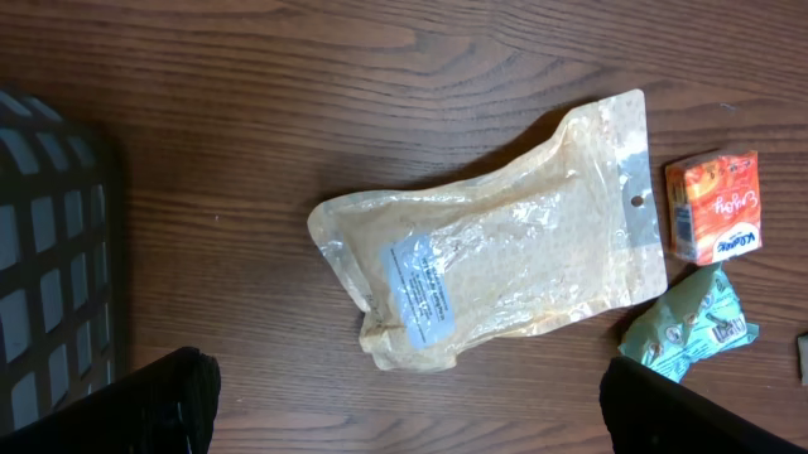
- Operator check: the teal packet at 695,325 left or right of TCP?
- Right
- What's the forward offset of the small orange packet at 713,187 from the fingertips along the tool axis?
- 19.4 cm
- How much further along its pointing direction must the tool tip go to reach the level of the teal packet at 695,325?
- 16.5 cm
- how far sideways is the small orange packet at 713,187 from the tool tip
- Right: 21.4 cm
